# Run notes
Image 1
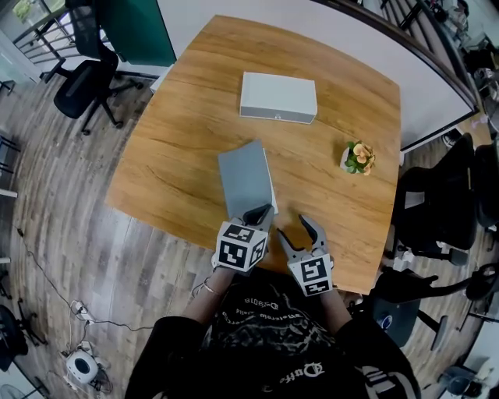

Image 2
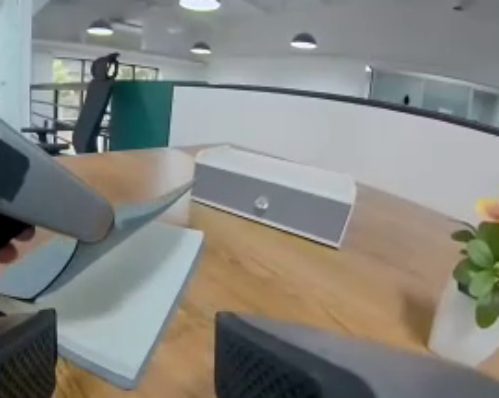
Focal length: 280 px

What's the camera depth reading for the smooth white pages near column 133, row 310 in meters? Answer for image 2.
0.209 metres.
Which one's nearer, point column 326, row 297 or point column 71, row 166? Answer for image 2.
Point column 326, row 297.
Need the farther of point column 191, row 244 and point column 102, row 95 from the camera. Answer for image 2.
Point column 102, row 95.
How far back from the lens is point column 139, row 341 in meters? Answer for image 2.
0.183 metres.
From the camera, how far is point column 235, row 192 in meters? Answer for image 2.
0.451 metres.
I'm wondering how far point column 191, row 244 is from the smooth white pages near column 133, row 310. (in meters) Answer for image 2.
0.133 metres.
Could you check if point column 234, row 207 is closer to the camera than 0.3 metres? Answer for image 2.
No.
